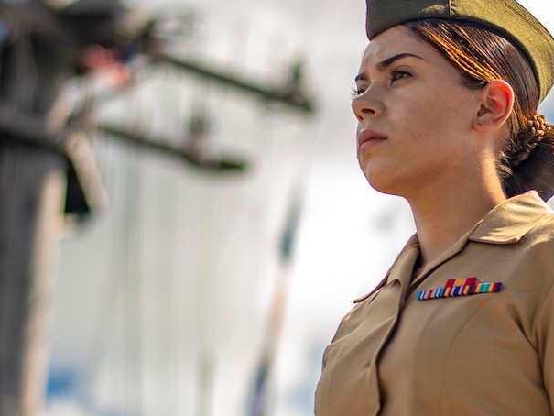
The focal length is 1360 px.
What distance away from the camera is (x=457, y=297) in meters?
2.01

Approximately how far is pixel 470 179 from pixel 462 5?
0.28 metres

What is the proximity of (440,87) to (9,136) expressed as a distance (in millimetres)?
20530

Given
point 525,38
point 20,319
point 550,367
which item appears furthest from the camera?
point 20,319

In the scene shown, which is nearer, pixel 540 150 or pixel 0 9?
pixel 540 150

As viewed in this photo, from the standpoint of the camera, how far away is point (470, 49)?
7.21 feet

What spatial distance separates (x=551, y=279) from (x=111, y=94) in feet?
75.7

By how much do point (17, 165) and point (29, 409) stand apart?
4082mm

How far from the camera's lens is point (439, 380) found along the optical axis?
1.92 m

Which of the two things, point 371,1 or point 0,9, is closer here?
point 371,1

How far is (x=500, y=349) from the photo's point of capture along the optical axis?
192 cm

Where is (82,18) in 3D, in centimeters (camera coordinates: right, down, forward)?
(-331, -322, 2336)

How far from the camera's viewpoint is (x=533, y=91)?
89.3 inches

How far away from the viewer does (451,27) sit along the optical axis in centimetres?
221

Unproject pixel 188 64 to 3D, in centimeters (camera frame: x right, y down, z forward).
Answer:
(-173, -279, 2664)

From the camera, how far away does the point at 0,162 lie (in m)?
22.5

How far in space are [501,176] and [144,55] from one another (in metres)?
23.3

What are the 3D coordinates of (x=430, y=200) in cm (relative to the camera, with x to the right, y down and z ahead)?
(25, -1, 222)

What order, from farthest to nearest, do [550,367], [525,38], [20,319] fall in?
[20,319]
[525,38]
[550,367]

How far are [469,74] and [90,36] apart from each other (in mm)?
21812

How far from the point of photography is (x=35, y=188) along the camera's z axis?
72.7 ft

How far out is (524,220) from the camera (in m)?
2.09

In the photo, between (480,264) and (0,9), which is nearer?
(480,264)
